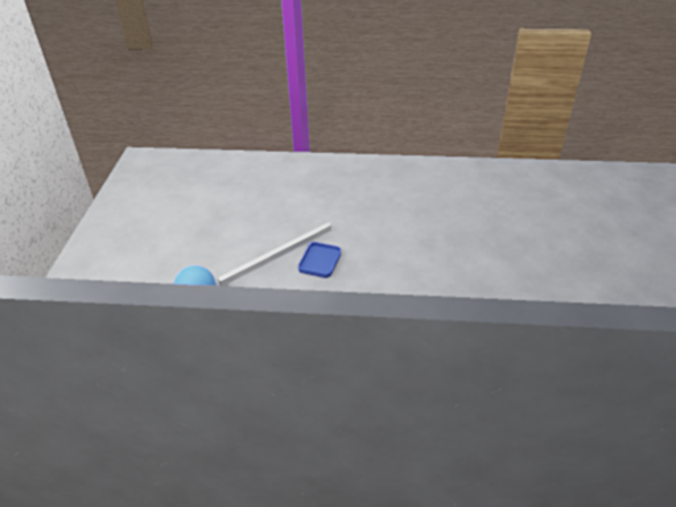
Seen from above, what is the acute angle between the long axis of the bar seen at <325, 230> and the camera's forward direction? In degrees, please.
53°
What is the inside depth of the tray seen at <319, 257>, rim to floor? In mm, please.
8mm
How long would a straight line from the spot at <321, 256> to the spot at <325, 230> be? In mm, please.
65mm
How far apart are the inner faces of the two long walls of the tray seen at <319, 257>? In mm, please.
54mm
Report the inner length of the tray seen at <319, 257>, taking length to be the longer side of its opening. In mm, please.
68mm
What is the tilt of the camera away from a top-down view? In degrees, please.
48°
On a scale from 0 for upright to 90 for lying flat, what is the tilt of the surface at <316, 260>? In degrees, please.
90°
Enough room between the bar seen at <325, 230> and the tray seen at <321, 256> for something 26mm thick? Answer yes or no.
no
